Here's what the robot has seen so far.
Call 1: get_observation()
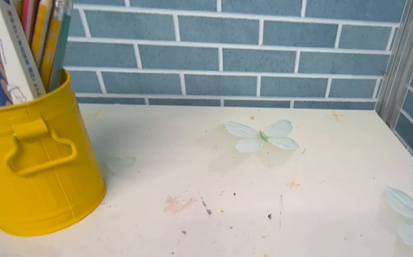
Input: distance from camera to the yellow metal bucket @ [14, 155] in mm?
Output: 246 mm.
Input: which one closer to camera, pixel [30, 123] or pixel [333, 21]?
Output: Pixel [30, 123].
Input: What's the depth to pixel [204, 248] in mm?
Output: 253 mm.
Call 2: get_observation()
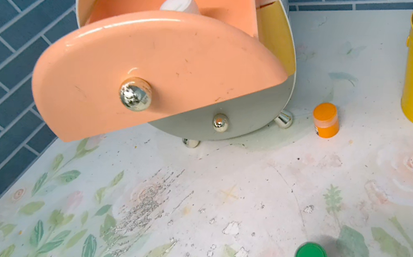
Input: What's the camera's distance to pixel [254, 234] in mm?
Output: 328 mm.
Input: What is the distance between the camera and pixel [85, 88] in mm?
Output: 241 mm.
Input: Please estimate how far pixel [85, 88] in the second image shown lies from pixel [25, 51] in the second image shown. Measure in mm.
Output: 546 mm.
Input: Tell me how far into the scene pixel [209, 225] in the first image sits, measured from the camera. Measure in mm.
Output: 277 mm.
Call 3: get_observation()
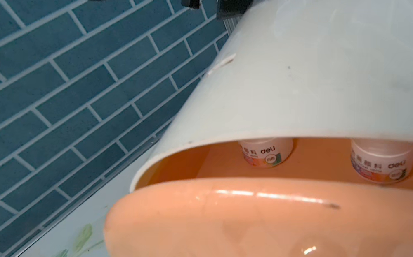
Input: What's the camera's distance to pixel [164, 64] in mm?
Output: 605 mm.
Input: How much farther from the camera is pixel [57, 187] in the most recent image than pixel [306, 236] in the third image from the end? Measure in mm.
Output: 307 mm.
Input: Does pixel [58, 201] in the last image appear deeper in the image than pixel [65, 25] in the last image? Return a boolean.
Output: True
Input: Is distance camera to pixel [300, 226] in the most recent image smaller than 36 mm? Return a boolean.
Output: False
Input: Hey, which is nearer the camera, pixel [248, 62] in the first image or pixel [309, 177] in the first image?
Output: Pixel [309, 177] in the first image.
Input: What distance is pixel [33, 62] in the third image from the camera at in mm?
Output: 479 mm.
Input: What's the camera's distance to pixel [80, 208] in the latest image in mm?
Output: 501 mm.
